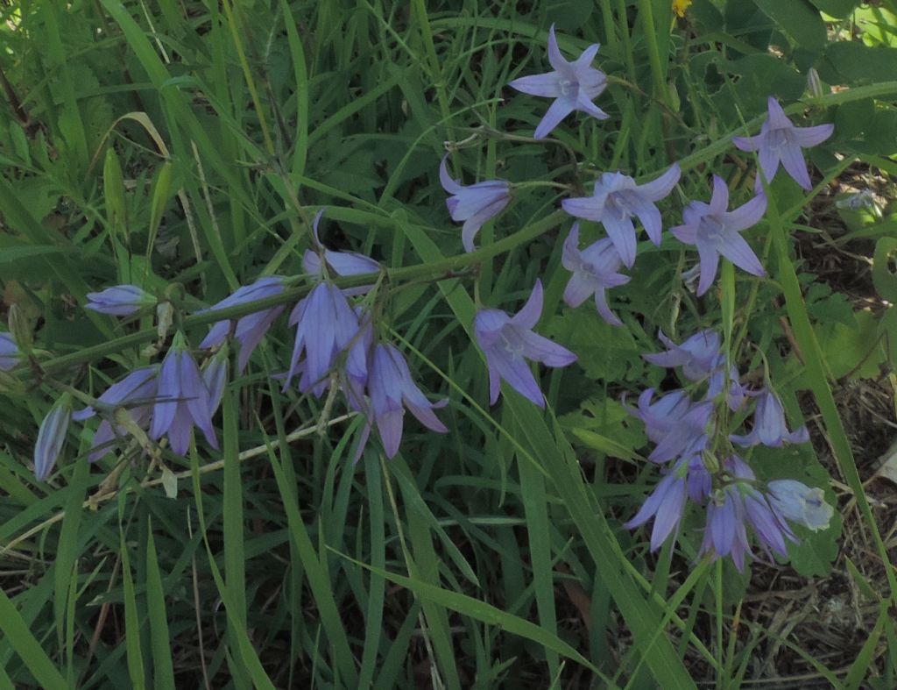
Input: What's the depth to the serrated leaf seen at x=598, y=345?
A. 0.706 metres
B. 0.090 metres
C. 0.179 metres
D. 0.355 metres
Output: D. 0.355 metres
Input: Quick question, how long is the elongated flower bud seen at x=52, y=437?
A. 0.050 metres
B. 0.081 metres
C. 0.019 metres
D. 0.031 metres
Output: C. 0.019 metres
Input: Quick check: width of the drooping flower bell seen at x=517, y=348?
A. 0.021 metres
B. 0.011 metres
C. 0.040 metres
Output: A. 0.021 metres
Input: I'm about to grab the elongated flower bud seen at x=52, y=437. How wide is it?
Output: 0.006 metres
Input: I'd like the distance from the camera to the drooping flower bell seen at x=517, y=348.
A. 0.271 metres
B. 0.486 metres
Output: A. 0.271 metres
